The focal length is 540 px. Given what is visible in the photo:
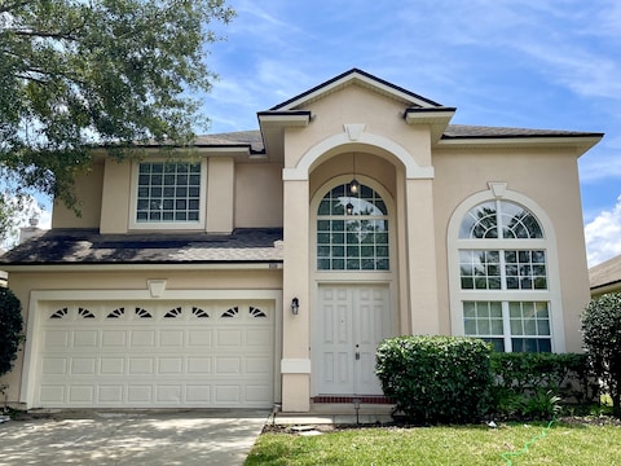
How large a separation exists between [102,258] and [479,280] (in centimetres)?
819

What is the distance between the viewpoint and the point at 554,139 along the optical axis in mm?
12313

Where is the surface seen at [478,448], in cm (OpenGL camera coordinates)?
(223, -287, -731)

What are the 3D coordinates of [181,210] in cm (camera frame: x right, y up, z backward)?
(-315, 55, -1311)

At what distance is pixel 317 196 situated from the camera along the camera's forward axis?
12.9 meters

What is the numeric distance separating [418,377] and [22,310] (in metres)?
8.38

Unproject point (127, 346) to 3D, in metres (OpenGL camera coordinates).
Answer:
(-3.96, -2.45, -11.57)

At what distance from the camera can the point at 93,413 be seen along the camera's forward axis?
1074cm

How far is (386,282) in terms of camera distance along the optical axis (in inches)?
486

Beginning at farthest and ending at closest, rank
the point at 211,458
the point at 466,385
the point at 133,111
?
the point at 133,111
the point at 466,385
the point at 211,458

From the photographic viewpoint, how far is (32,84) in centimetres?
1102

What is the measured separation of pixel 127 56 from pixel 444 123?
6671 millimetres

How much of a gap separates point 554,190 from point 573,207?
1.81 ft

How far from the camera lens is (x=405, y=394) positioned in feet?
30.4

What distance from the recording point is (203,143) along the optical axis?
43.8ft

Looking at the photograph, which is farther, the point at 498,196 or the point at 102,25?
the point at 498,196

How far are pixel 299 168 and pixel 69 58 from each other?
199 inches

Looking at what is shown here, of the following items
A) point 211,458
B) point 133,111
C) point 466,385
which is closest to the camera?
point 211,458

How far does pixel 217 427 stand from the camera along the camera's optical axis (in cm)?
928

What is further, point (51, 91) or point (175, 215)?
point (175, 215)

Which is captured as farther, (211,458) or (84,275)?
(84,275)

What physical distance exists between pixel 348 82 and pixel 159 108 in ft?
13.6

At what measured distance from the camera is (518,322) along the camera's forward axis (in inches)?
464
